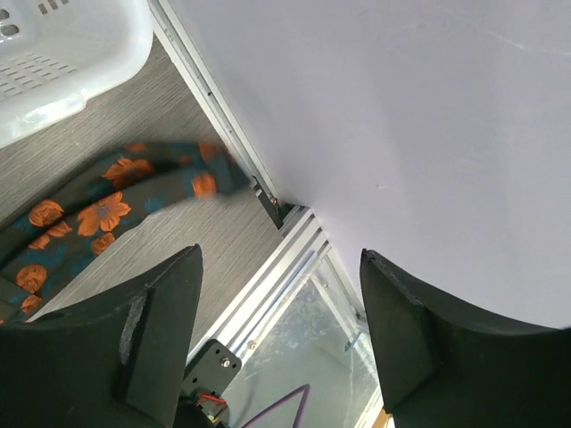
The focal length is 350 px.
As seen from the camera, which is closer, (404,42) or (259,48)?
(404,42)

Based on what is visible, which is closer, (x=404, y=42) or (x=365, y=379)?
(x=404, y=42)

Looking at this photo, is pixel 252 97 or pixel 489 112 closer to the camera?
pixel 489 112

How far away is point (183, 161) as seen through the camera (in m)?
0.348

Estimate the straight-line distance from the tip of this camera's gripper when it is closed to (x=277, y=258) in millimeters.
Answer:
329

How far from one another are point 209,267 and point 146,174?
0.434ft

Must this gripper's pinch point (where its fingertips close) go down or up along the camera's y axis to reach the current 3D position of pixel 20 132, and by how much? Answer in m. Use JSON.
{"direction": "up", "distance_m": 0.058}

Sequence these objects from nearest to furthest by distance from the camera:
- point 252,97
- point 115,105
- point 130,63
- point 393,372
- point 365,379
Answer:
1. point 393,372
2. point 130,63
3. point 115,105
4. point 252,97
5. point 365,379

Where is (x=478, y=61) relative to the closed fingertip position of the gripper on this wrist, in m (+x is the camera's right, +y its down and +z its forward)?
(0.118, -0.109, 0.058)

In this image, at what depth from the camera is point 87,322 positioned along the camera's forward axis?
0.212 ft

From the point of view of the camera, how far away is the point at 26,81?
191 mm

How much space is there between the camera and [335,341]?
608 millimetres

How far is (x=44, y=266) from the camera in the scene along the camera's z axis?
271 millimetres

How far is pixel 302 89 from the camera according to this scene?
0.318 metres

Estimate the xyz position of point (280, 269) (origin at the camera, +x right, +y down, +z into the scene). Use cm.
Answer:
(-0.9, 7.7, 48.2)

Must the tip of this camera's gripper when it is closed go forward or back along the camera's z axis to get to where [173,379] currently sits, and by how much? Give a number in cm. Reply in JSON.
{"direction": "back", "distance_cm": 4.0}

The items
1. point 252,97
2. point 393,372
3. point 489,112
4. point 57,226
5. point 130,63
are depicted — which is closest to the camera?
point 393,372

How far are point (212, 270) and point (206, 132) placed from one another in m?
0.156

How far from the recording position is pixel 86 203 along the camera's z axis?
290 millimetres

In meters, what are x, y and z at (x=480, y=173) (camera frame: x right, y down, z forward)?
(0.147, -0.031, 0.264)

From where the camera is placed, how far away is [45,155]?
27.1 centimetres

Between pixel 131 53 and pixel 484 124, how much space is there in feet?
0.749

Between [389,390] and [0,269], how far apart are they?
0.937 feet

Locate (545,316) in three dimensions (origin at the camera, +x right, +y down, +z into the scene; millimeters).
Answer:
(248, 98, 332)

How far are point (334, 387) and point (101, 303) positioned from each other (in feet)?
2.081

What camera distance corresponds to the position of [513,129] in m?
0.223

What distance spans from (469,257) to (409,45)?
0.710 feet
